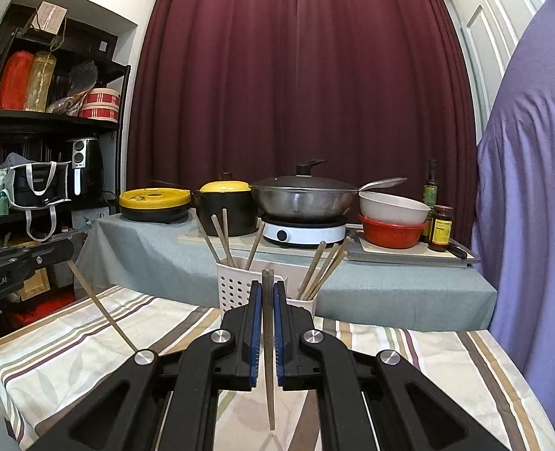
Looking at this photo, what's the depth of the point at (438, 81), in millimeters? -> Somewhere near 718 mm.
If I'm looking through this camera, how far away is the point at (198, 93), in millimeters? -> It's roughly 1094 mm from the lens.
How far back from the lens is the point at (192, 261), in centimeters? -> The depth is 65.9 cm.
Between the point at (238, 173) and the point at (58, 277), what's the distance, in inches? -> 38.9 in or so.
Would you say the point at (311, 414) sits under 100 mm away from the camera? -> No.
